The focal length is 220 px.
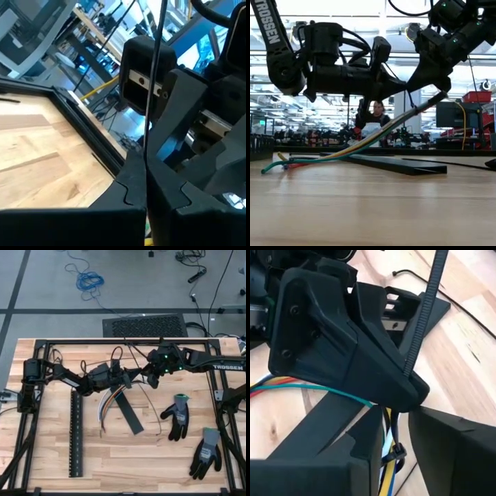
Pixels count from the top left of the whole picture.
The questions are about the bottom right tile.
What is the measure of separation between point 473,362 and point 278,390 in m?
0.28

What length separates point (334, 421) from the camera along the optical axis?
282mm

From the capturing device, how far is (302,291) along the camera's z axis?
4.21 inches

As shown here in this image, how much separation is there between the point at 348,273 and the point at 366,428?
3.90 inches

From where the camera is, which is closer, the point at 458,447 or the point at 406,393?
the point at 458,447

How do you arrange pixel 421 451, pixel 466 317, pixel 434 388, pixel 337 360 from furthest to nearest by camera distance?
pixel 466 317 > pixel 434 388 > pixel 337 360 > pixel 421 451

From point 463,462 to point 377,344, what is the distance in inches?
2.74

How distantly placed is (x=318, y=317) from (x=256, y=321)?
3.4cm

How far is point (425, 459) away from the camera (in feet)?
0.27

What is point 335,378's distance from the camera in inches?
4.55

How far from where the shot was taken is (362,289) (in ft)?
0.43

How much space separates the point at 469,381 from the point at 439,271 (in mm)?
207

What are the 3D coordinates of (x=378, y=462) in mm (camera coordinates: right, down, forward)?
(2, 32, 79)

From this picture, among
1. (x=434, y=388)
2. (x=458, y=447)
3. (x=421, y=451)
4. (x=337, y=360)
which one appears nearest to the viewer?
(x=458, y=447)

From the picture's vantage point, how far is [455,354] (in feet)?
0.94

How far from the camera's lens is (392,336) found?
206 millimetres

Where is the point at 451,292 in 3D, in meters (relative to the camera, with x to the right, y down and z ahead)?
(0.120, -0.123, 0.339)

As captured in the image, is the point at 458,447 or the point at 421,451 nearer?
the point at 458,447

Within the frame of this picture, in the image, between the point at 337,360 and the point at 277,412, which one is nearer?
the point at 337,360

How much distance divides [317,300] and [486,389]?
225 millimetres

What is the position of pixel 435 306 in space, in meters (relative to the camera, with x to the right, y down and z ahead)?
(0.093, -0.098, 0.330)

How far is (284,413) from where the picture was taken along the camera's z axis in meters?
0.31

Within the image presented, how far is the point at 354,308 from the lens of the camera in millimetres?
128
